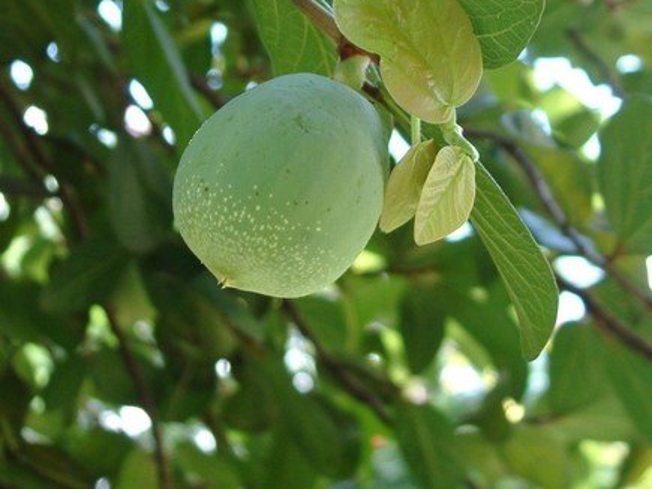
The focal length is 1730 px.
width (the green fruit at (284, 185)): 49 mm
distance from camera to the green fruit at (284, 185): 414 mm
